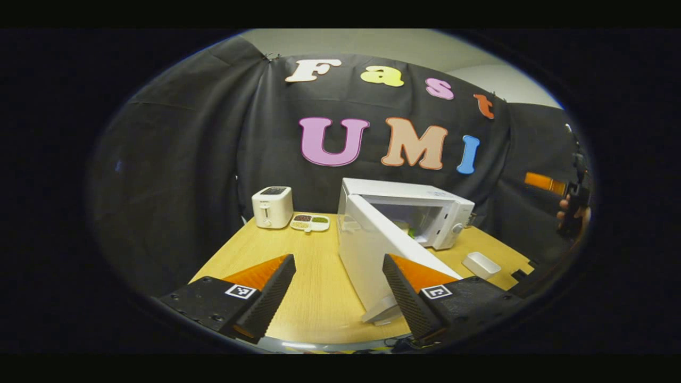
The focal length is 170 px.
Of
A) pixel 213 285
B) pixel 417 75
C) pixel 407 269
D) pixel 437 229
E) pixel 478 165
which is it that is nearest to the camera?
pixel 213 285

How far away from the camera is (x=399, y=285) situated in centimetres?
9.9

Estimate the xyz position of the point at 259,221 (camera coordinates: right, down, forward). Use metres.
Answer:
(-0.296, 0.118, 0.578)

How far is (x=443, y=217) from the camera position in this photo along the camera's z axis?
47.9cm

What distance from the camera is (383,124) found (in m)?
0.698

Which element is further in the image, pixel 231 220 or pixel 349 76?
pixel 231 220

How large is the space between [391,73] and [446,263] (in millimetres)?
960

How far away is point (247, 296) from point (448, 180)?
0.975m

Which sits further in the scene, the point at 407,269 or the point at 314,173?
the point at 314,173

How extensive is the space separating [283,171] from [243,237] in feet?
1.312

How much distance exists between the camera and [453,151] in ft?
2.407

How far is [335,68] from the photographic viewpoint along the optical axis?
2.001 ft

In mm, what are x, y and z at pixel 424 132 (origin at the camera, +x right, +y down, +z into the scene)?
(421, -340, 708)

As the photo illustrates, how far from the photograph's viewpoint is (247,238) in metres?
0.490

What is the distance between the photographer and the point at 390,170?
766 millimetres

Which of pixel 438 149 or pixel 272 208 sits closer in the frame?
pixel 272 208

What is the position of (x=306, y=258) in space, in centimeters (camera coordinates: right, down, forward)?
(-9.2, 21.1, 44.7)

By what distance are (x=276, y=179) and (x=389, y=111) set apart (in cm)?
64.8

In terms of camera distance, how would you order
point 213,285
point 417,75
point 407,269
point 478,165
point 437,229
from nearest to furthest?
point 213,285
point 407,269
point 437,229
point 417,75
point 478,165

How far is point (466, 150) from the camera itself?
2.384 feet

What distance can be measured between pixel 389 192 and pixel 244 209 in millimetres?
705

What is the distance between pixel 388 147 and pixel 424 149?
194mm

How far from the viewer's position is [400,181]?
2.577 feet
